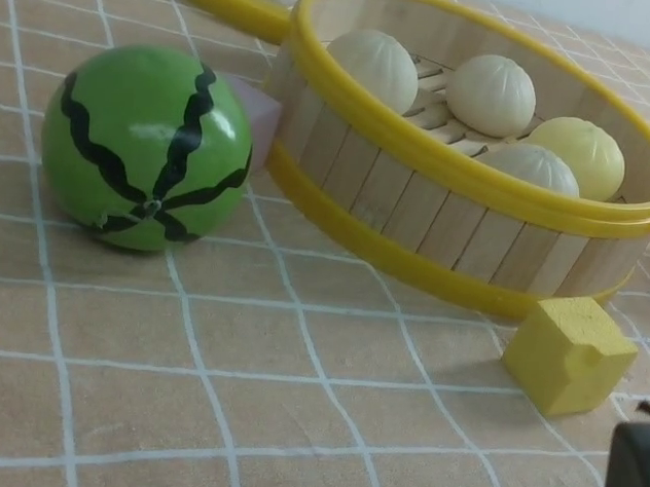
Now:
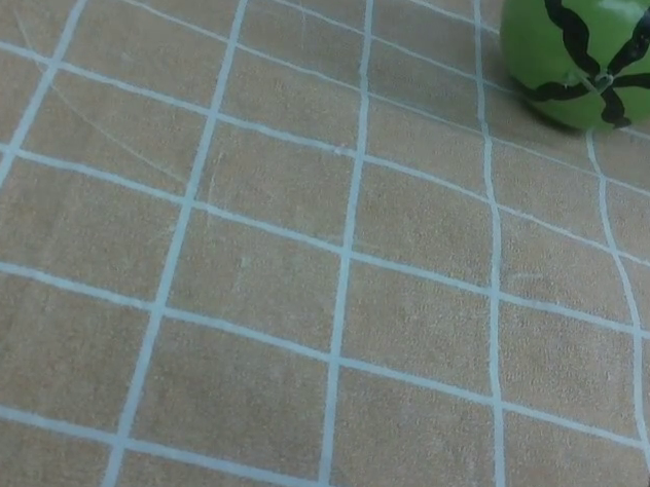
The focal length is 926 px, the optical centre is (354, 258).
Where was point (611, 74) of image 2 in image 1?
[158, 199]
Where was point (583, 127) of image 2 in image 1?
[158, 248]
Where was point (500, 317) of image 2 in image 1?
[79, 484]
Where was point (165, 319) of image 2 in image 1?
out of view
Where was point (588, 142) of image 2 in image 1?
[169, 260]
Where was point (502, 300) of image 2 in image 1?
[79, 464]
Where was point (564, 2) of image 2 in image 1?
[91, 138]
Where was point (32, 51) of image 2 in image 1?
out of view
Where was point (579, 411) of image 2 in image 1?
out of view
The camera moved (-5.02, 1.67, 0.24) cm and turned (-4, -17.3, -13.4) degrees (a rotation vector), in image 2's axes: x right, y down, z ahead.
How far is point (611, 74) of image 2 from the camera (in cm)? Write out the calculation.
Match in image 1: (158, 199)
Lens distortion: small
With the camera's turn undone = (158, 199) rotated by (4, 17.3, 13.4) degrees = (464, 124)
Shift in x = 464 - 611 = -147 px
Pixels from centre = 464 - 354 = 110 px
Depth = (focal length × move right - pixels from centre × move ahead) / shift = (926 × (-5.02) - 110 × 0.24) / (-147) = (-4648.52 - 26.4) / (-147) = -4674.92 / (-147) = 31.8 cm
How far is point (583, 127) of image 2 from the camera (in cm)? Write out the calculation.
Match in image 1: (158, 248)
Lens distortion: small
With the camera's turn undone = (158, 248) rotated by (4, 17.3, 13.4) degrees = (453, 172)
Shift in x = 453 - 583 = -130 px
Pixels from centre = 453 - 354 = 99 px
Depth = (focal length × move right - pixels from centre × move ahead) / shift = (926 × (-5.02) - 99 × 0.24) / (-130) = (-4648.52 - 23.76) / (-130) = -4672.28 / (-130) = 35.9 cm
